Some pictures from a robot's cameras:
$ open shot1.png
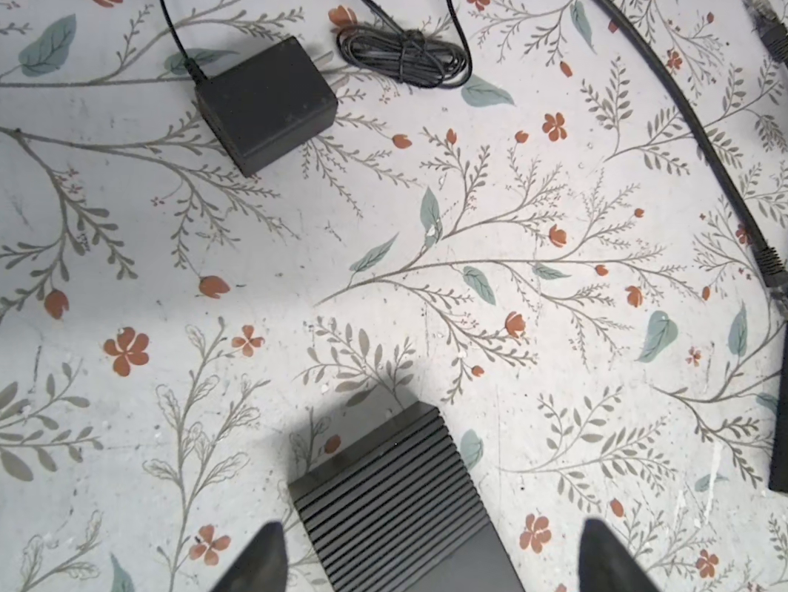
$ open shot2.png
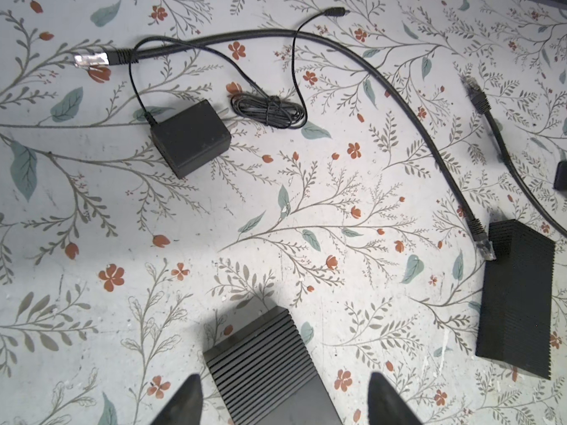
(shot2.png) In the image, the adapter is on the left.
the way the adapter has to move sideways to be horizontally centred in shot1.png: right.
